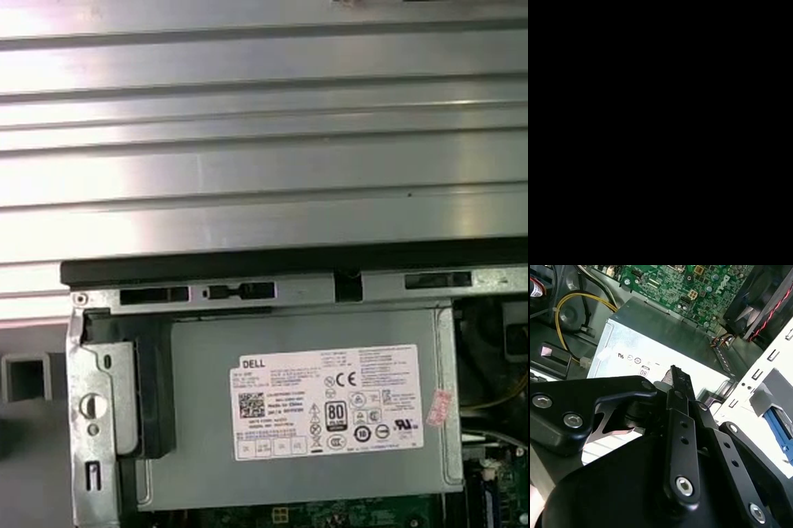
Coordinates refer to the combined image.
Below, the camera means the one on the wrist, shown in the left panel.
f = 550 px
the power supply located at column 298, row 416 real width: 7.6 cm
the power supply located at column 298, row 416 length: 11.2 cm
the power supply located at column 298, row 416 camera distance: 22.3 cm
